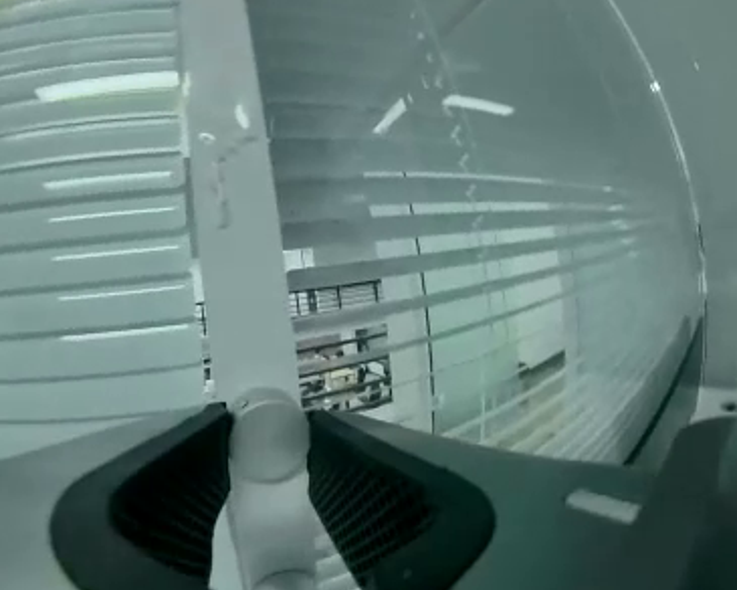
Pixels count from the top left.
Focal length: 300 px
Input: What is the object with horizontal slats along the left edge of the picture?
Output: A window blind
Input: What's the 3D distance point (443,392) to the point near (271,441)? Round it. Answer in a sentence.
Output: They're about 5 in apart.
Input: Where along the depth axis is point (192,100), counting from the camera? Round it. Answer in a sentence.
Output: That's 4 in.
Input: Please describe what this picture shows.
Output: The picture shows a greenish, wide-angle view of horizontal blinds and glass, with a pale upright post between them, two dark gripper fingers at the bottom, and part of another room visible through the slats.
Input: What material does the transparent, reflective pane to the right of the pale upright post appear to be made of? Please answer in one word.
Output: Glass
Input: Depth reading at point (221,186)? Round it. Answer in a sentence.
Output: That's 4 in.
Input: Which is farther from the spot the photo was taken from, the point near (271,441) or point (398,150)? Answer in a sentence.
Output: That would be point (398,150).
